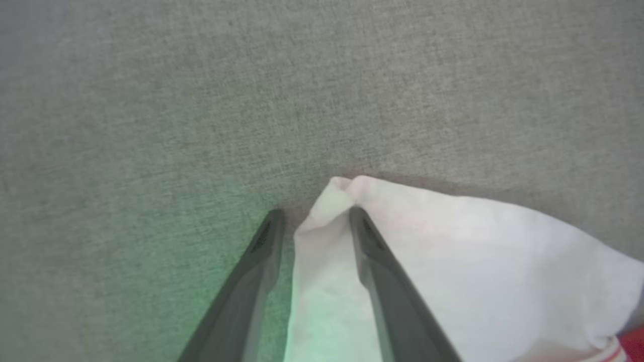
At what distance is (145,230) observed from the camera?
0.086m

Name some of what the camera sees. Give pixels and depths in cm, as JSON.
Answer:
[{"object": "white sleeve", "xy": [453, 251], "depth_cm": 10.3}]

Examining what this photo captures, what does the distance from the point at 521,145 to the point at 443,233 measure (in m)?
0.048

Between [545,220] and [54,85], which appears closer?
[54,85]

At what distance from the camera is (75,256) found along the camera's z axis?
0.084 meters

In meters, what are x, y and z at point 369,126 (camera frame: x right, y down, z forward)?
(0.017, -0.024, 0.089)

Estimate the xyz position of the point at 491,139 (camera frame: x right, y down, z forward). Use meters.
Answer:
(0.067, -0.021, 0.095)

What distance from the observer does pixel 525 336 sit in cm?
10.6

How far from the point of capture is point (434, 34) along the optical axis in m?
0.089

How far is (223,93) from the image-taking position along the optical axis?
0.280ft

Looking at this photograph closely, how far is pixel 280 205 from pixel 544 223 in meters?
0.115

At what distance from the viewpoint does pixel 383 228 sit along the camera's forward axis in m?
0.100

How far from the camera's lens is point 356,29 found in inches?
3.50

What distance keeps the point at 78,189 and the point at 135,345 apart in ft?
0.209

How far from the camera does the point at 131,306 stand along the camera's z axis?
0.090 meters
